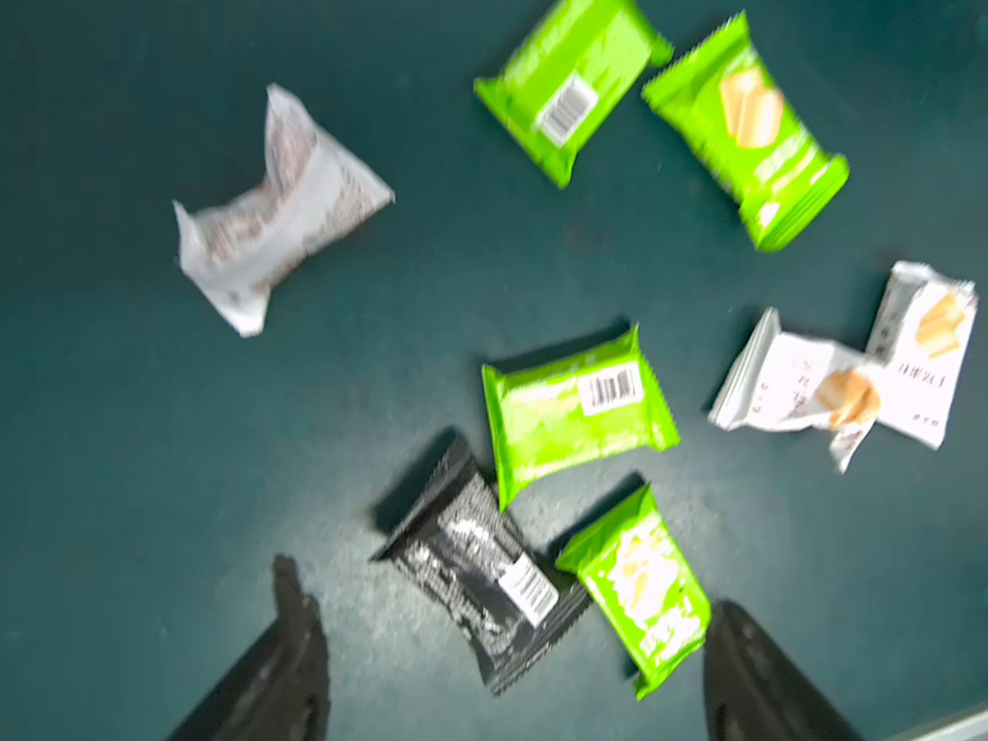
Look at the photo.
Along the direction of approach, how far does the black cookie packet at (456,547) lie ahead of the tips (centimetres)?
9.6 cm.
To grab the white packet at (246,242), do I steer left or right?
Left.
How far must the end effector travel sideways and vertically to aim directly at the green packet at (575,67) (centimetres)?
2.3 cm right, 6.4 cm up.
How far do the fingertips need to slide left or right to match up with the black cookie packet at (456,547) (centimetres)?
2.4 cm left.
Compute the distance along the gripper's forward axis from the finger tips to the white packet at (246,242). Measure in centimetres.
11.4 cm.
In the picture from the camera on the wrist, what's the up/down difference between the white packet at (246,242) and the gripper's direction line (centimetres)?
2.2 cm up.
How far must you still advance to be level with the green packet at (575,67) (centimetres)?
18.7 cm.
